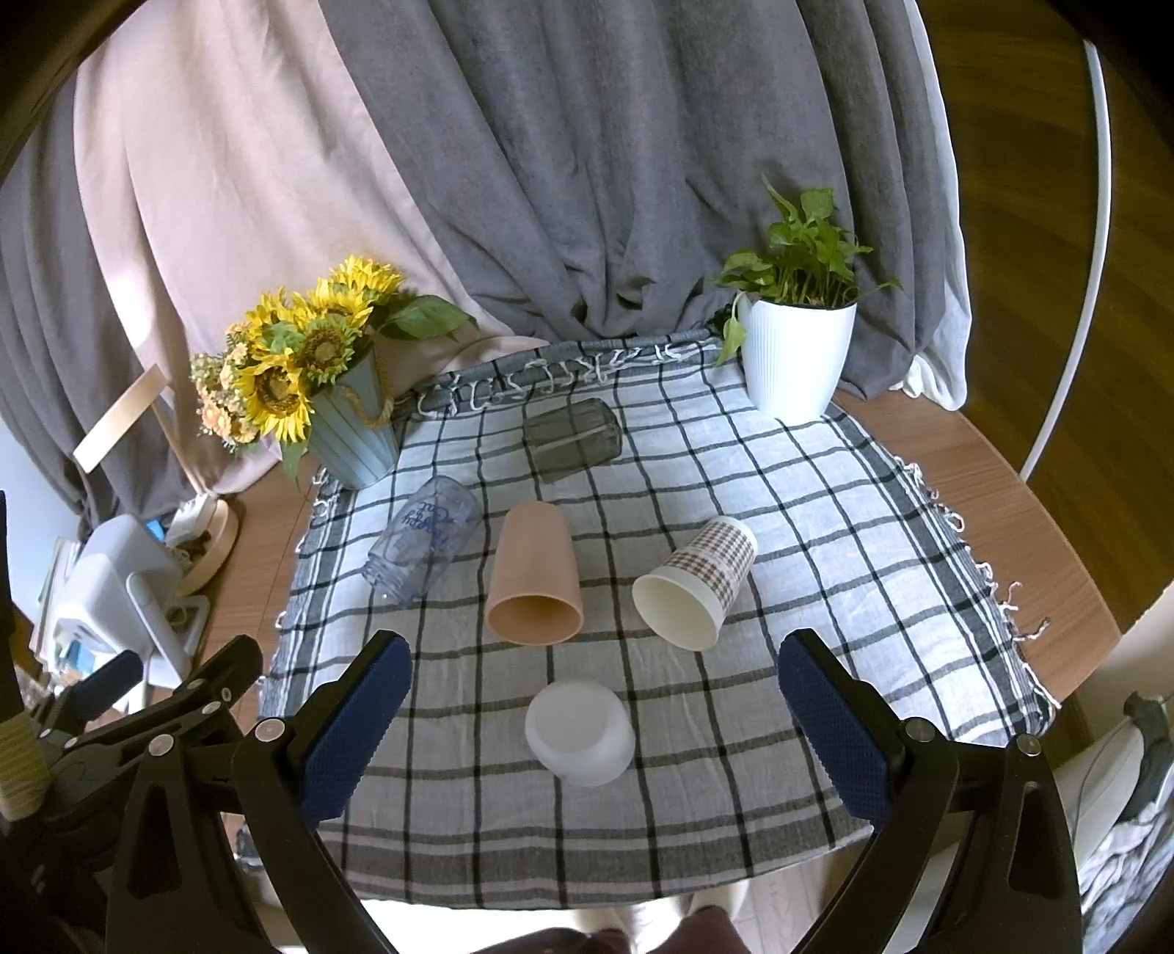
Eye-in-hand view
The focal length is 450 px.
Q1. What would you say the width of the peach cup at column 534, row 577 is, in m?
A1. ~0.066 metres.

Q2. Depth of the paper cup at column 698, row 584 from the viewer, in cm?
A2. ~29.6 centimetres.

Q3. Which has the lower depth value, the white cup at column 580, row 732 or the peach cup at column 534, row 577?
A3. The white cup.

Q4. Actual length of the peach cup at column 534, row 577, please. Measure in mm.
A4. ~120 millimetres.

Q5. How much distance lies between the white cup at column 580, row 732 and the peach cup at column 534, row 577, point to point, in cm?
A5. ~11.9 centimetres.

